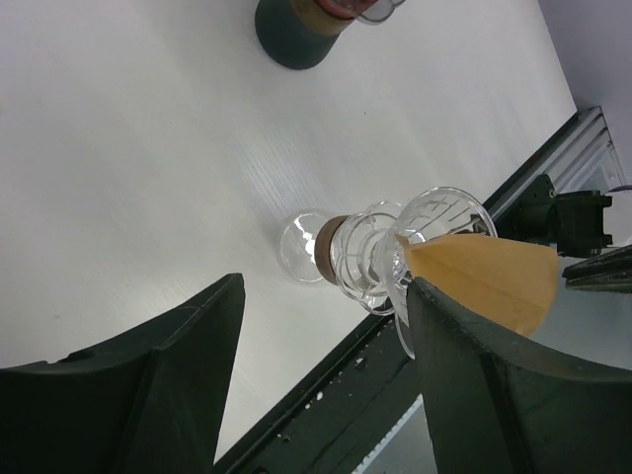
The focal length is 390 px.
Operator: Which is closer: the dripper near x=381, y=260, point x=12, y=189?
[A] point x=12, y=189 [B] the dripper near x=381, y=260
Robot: B
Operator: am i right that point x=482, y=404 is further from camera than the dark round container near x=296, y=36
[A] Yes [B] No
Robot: B
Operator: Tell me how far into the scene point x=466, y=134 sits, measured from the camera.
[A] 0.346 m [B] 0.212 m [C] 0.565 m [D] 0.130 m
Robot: C
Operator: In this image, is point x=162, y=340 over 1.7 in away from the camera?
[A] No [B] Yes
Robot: B
